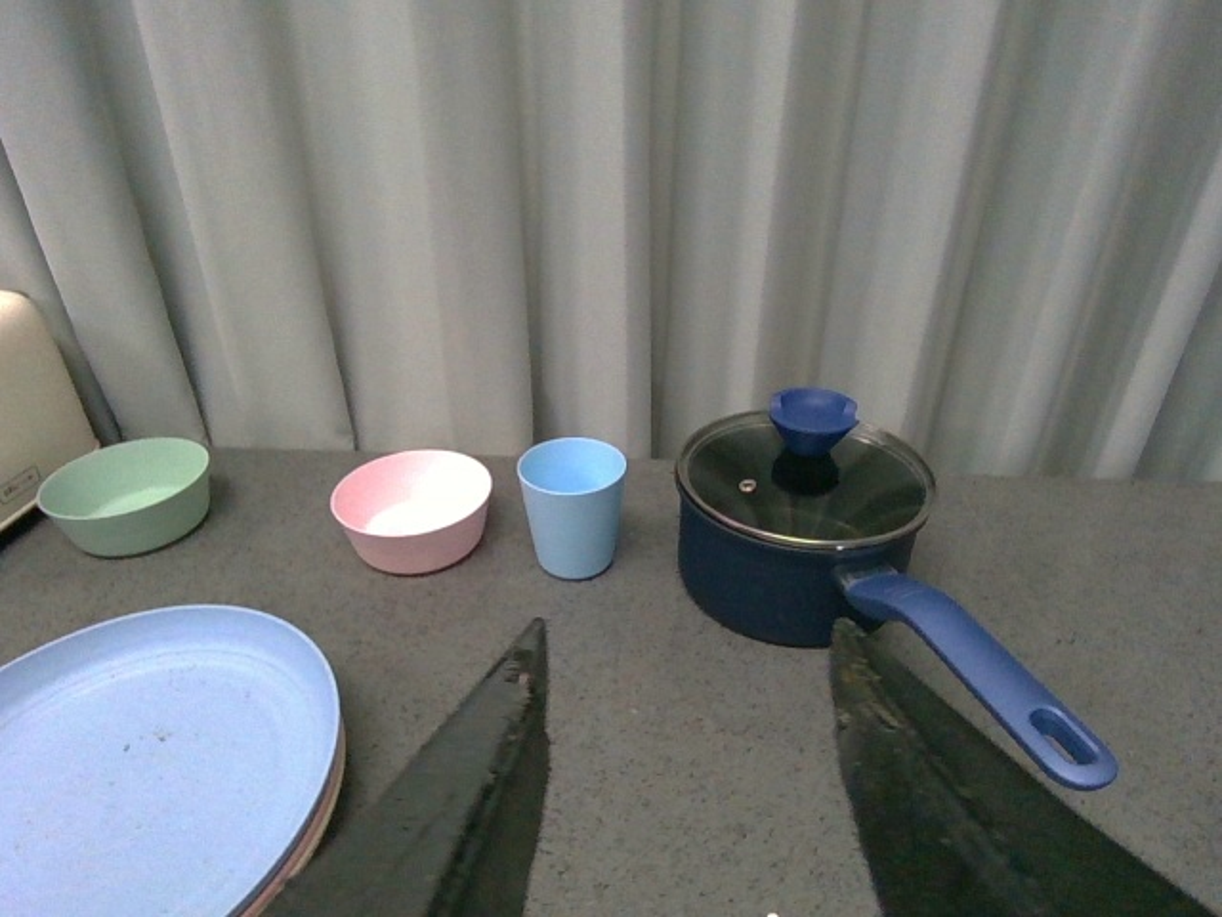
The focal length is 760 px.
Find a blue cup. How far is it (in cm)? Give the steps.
Location: (569, 476)
Edges: (571, 438), (571, 577)
Span in the image = 577 - 438 = 139 px
Real span ≈ 10.5 cm
Distance = focal length * real span / span in the image = 760 * 10.5 / 139 = 57.4 cm
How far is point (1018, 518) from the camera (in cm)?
64.3
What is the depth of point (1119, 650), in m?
0.50
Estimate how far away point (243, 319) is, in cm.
64.0
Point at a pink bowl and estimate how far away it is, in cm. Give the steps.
Location: (409, 511)
Edges: (333, 511), (485, 511)
Span in the image = 485 - 333 = 152 px
Real span ≈ 11.4 cm
Distance = focal length * real span / span in the image = 760 * 11.4 / 152 = 57.0 cm
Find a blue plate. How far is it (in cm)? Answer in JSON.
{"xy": [172, 734], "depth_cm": 42.0}
